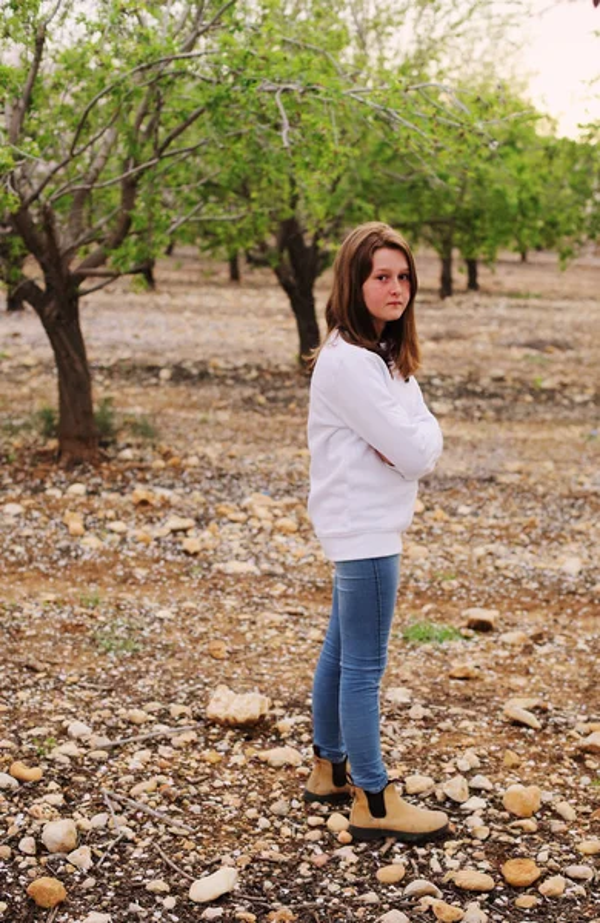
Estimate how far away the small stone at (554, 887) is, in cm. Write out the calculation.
Opposite edges: (538, 887), (566, 887)
Physical size ≈ 9.2 cm
Size in the image = 566 − 538 = 28 px
Focal length ≈ 1020 px
Depth = focal length × physical size ÷ size in the image = 1020 × 9.2 ÷ 28 = 335.1 cm
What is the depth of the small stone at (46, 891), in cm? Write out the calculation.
Opposite edges: (26, 892), (66, 892)
Physical size ≈ 12.7 cm
Size in the image = 66 − 26 = 40 px
Depth = focal length × physical size ÷ size in the image = 1020 × 12.7 ÷ 40 = 323.9 cm
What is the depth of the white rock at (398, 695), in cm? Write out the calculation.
Opposite edges: (384, 696), (411, 696)
Physical size ≈ 13.6 cm
Size in the image = 411 − 384 = 27 px
Depth = focal length × physical size ÷ size in the image = 1020 × 13.6 ÷ 27 = 513.8 cm
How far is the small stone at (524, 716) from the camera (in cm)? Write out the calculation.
Opposite edges: (503, 709), (541, 723)
Physical size ≈ 18.9 cm
Size in the image = √((541 − 503)² + (723 − 709)²) = 40 px
Depth = focal length × physical size ÷ size in the image = 1020 × 18.9 ÷ 40 = 481.9 cm
